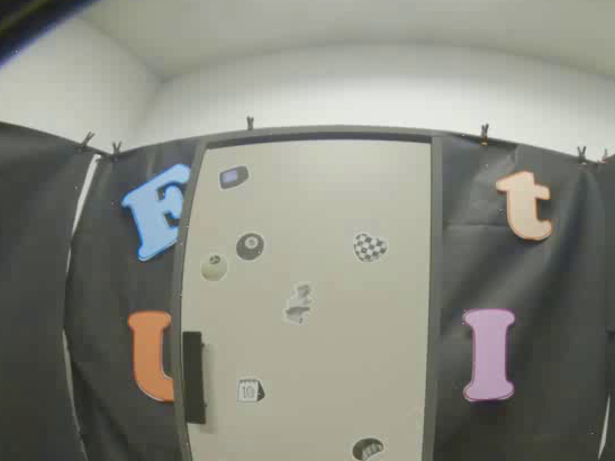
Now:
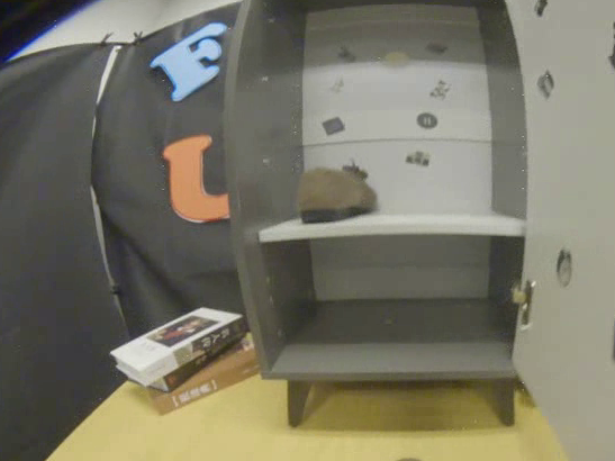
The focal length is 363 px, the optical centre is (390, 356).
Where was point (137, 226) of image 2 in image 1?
[103, 384]
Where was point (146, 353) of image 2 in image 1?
out of view
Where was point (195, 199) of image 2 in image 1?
[154, 376]
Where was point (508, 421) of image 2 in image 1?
out of view
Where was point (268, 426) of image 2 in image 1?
out of view
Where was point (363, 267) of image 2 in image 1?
out of view
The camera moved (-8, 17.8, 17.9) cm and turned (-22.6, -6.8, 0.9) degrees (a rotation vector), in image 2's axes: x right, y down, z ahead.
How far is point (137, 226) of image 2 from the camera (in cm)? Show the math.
Same point in image 1: (103, 384)
Lens distortion: too large to triangulate
Depth by eye: about 78.3 cm
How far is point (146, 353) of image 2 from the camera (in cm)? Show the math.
Same point in image 1: out of view, so can't triangulate
Depth by eye: about 57.3 cm
